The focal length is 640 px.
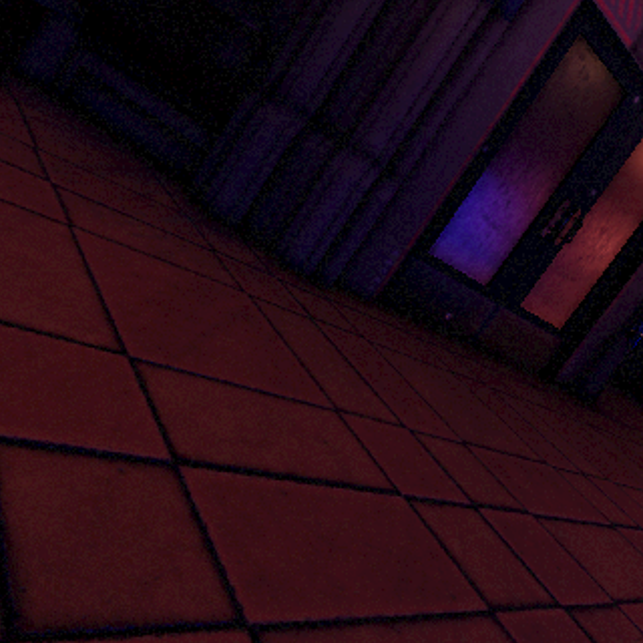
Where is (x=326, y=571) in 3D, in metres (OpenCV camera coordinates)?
(0.01, 0.58, 1.56)

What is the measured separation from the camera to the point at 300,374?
2571 mm

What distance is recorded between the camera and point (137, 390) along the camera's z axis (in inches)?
68.9

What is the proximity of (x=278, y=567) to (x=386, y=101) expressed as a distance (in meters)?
3.22

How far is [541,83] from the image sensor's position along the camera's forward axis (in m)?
4.47

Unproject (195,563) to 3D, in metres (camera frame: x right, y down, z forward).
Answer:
(-0.25, 0.47, 1.32)

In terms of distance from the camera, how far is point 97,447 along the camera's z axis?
145cm

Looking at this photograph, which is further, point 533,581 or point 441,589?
point 533,581

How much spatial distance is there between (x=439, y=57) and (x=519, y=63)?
2.21ft

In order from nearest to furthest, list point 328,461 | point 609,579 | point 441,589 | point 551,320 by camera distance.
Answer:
point 441,589
point 328,461
point 609,579
point 551,320

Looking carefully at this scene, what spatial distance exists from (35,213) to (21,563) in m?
1.63

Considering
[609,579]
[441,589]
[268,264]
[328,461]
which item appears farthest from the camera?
[268,264]

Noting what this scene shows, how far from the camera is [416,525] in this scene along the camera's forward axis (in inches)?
80.2

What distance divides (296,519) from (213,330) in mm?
960

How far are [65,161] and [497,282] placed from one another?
3.60 metres

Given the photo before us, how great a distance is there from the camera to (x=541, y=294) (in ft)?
19.4

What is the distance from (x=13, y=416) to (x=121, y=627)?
516mm

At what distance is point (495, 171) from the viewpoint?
188 inches

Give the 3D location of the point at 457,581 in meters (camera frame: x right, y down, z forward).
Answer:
(0.39, 0.73, 1.88)

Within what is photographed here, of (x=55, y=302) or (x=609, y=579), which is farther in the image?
(x=609, y=579)

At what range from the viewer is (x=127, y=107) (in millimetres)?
4479

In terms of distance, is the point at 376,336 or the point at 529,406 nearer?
the point at 376,336

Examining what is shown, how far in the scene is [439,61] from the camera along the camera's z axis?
3.88 meters
